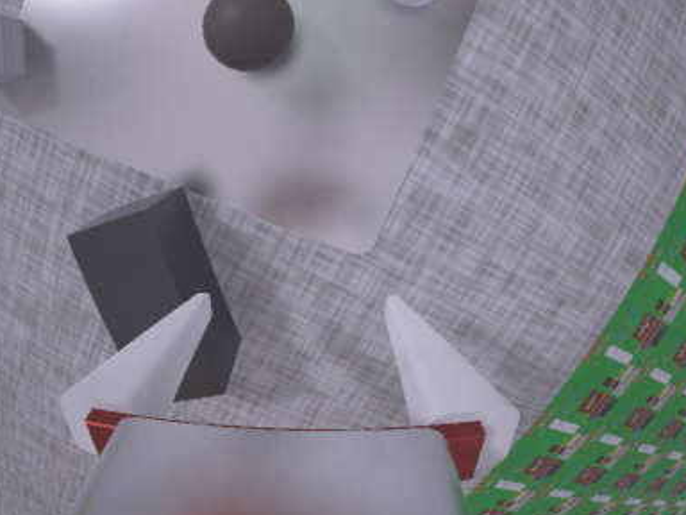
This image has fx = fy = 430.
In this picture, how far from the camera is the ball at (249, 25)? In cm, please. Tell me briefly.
Relative to the camera, the ball at (249, 25) sits at a depth of 14.2cm.
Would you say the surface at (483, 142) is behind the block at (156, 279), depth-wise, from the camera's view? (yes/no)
yes
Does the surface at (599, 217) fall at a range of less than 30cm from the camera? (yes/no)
yes
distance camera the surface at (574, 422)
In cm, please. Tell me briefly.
Along the camera's viewing axis, the surface at (574, 422) is 135.2cm out.
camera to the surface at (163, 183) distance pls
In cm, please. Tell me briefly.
Measured from the camera, the surface at (163, 183) is 20.0cm away.
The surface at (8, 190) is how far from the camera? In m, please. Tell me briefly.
From where the picture was taken, the surface at (8, 190) is about 0.195m away.
